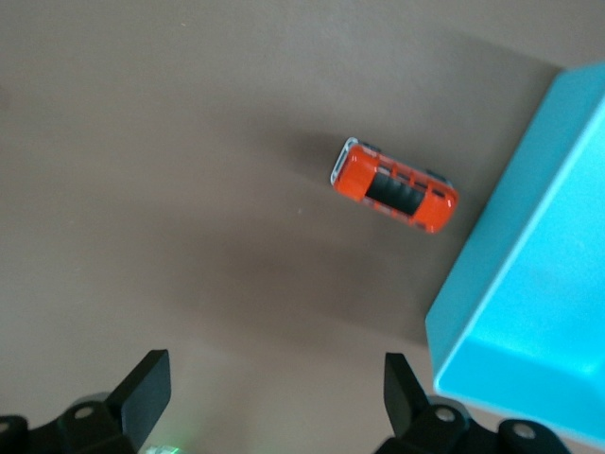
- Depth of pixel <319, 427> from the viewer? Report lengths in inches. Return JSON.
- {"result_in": 20.9}
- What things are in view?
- Toy vehicle, open container, gripper fingers
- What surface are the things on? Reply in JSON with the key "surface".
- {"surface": "plain, smooth grey-beige surface"}
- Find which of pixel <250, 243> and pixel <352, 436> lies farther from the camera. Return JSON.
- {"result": "pixel <352, 436>"}
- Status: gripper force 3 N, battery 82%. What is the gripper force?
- The gripper force is 3 N.
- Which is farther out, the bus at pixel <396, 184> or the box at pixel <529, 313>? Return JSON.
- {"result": "box"}
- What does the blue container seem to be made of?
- It seems to be made of plastic.
